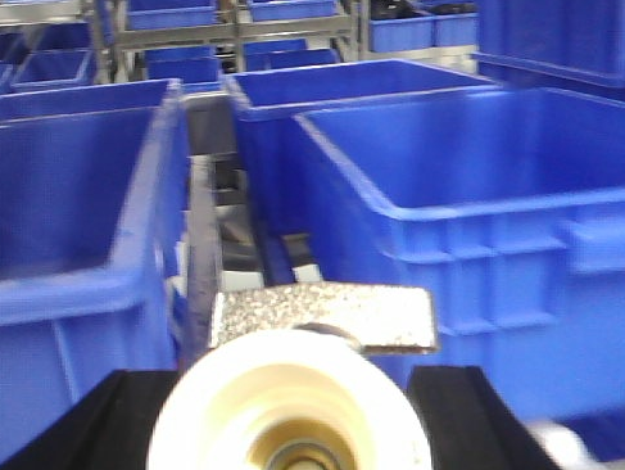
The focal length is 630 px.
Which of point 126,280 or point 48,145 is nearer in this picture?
point 126,280

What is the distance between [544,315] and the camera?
396 millimetres

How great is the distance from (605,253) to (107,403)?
336 mm

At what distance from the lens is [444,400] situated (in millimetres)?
98

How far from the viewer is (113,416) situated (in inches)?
3.73

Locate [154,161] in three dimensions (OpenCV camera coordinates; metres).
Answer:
(-0.115, -0.054, 0.456)

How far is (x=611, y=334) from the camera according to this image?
408 mm

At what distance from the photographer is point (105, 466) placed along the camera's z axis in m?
0.08

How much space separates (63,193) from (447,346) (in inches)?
19.07

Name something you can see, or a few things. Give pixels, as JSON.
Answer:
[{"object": "narrow roller lane", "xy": [202, 233]}]

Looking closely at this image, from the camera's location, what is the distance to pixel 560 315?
398mm

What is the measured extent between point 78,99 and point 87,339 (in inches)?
31.12

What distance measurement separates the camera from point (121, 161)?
698mm

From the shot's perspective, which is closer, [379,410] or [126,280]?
[379,410]

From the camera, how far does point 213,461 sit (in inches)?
3.44

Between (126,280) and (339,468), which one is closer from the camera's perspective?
(339,468)

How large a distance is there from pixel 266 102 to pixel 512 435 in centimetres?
105.5

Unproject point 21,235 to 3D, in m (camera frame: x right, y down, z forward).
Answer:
(-0.329, 0.001, 0.706)
